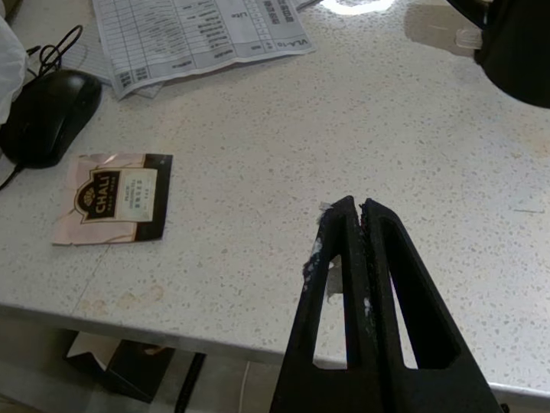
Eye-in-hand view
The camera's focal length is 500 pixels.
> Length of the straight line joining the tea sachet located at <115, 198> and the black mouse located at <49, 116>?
3.9 inches
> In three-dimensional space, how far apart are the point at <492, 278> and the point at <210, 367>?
39.1 inches
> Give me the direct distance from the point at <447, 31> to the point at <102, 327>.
17.5 inches
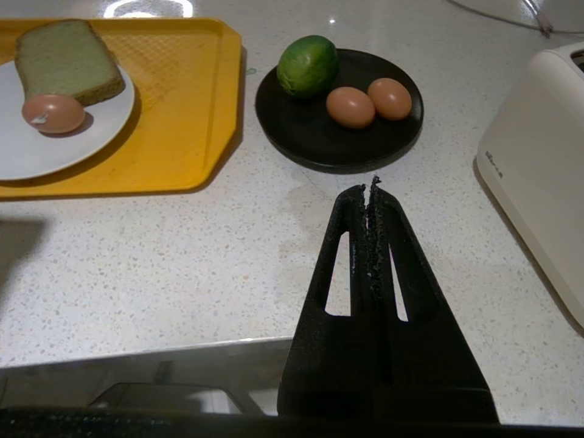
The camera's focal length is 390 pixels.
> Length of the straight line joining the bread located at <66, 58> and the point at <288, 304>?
15.9 inches
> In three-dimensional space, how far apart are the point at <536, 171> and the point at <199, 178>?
12.9 inches
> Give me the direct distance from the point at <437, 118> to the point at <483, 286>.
8.8 inches
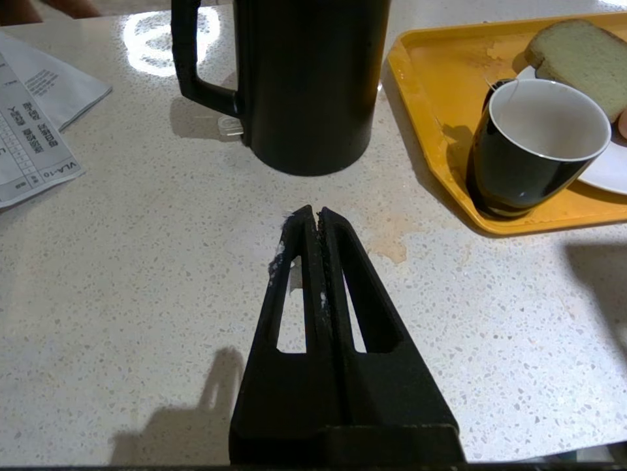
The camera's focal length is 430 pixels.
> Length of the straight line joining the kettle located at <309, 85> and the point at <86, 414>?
11.9 inches
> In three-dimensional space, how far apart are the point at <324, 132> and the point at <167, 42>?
11.3 inches
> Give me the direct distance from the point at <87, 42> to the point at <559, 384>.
24.5 inches
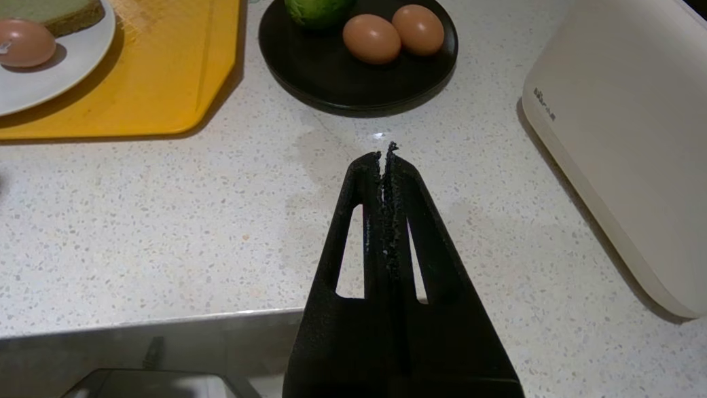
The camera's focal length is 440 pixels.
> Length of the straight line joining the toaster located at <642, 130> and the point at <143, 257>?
14.5 inches
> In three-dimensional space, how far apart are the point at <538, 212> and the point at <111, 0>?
19.3 inches
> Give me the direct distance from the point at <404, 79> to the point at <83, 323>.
13.4 inches
